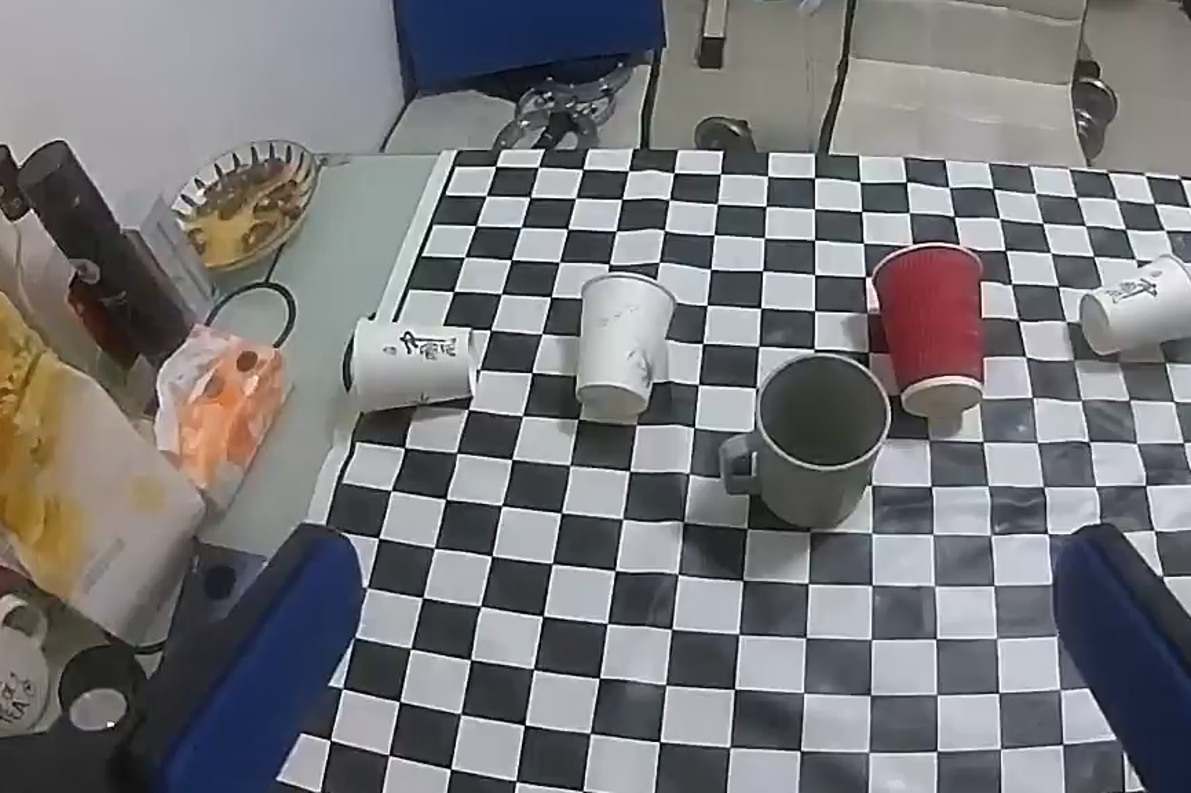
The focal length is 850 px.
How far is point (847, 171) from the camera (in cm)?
80.1
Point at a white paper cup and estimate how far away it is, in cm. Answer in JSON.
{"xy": [621, 346], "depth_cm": 61.3}
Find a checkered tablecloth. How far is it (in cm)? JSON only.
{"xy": [697, 726], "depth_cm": 48.4}
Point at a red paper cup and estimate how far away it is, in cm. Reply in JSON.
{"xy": [927, 331], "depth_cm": 59.9}
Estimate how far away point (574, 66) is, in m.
1.414
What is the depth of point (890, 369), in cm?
65.5
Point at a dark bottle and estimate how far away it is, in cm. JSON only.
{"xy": [99, 256], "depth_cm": 52.7}
